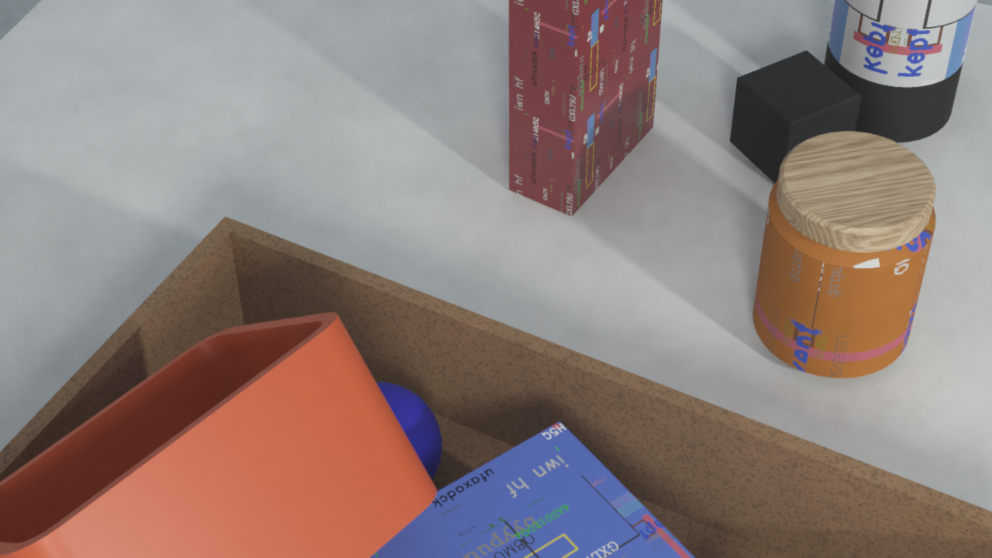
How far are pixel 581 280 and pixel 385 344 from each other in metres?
0.132

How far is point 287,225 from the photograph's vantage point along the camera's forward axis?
3.033 feet

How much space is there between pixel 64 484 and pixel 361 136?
357mm

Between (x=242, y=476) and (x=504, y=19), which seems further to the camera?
(x=504, y=19)

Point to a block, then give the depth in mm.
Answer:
(789, 109), 915 mm

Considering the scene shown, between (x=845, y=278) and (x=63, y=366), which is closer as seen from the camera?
(x=845, y=278)

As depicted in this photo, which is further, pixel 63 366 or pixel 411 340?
pixel 63 366

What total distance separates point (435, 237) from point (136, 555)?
370mm

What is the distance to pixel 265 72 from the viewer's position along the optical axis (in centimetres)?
101.9

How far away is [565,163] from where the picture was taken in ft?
2.962

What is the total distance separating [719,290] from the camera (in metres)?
0.887

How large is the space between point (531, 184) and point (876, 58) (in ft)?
0.657

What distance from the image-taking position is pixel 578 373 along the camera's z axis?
75.1 cm

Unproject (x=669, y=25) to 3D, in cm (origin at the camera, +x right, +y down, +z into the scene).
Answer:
(10.6, -15.5, 104.9)

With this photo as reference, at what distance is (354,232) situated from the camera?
0.920m

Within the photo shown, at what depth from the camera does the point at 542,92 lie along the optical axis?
87.9cm

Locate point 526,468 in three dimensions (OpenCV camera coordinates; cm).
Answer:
(1.3, 7.8, 70.6)

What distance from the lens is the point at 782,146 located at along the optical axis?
0.922 metres
